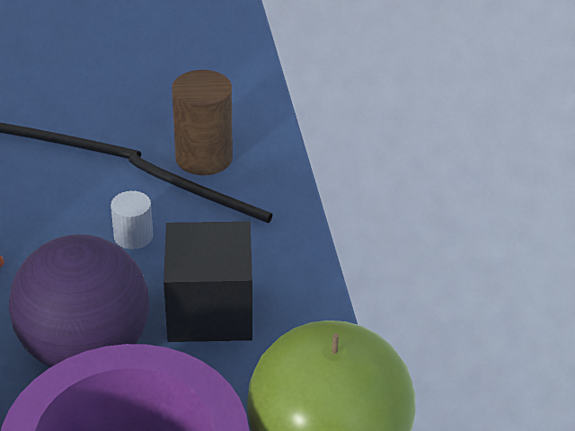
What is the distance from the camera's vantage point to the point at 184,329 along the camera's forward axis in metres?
0.627

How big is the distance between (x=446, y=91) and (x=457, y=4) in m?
0.302

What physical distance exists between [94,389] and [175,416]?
0.129ft

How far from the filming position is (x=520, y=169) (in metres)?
2.154

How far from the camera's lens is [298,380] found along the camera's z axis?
0.531 m

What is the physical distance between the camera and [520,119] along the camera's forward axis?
225.7 cm

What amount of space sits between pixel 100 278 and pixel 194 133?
15.5 centimetres

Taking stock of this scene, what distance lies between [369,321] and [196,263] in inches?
50.65

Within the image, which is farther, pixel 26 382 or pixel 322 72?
pixel 322 72

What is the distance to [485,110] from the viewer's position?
7.465 feet

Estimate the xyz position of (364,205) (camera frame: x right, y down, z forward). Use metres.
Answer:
(0.127, -0.017, 2.077)

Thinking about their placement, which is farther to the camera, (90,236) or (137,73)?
(137,73)

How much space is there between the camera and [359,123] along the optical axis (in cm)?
224.0

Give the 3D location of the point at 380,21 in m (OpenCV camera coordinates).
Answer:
(0.184, -0.383, 2.485)

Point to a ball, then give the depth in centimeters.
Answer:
(77, 298), 57.2 centimeters

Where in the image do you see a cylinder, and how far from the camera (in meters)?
(202, 121), 0.703 meters

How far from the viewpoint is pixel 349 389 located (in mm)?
527

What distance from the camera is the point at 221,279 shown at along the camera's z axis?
606mm

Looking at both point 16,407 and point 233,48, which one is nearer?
point 16,407
